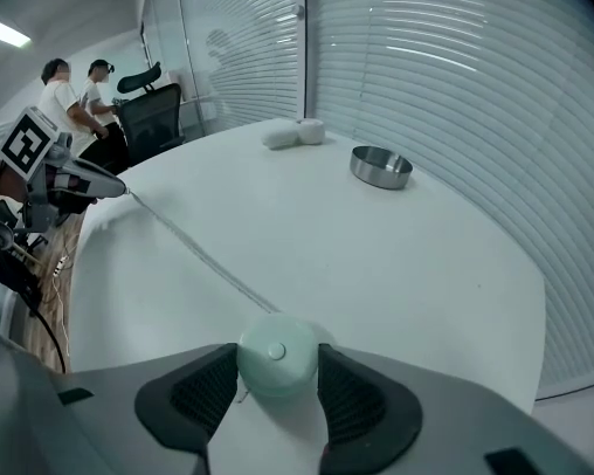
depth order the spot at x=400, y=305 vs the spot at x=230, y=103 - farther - the spot at x=230, y=103
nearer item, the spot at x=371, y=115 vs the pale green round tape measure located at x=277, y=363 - the pale green round tape measure located at x=277, y=363
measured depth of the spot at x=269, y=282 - 0.151m
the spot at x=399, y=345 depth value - 0.118m
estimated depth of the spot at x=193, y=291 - 0.140m
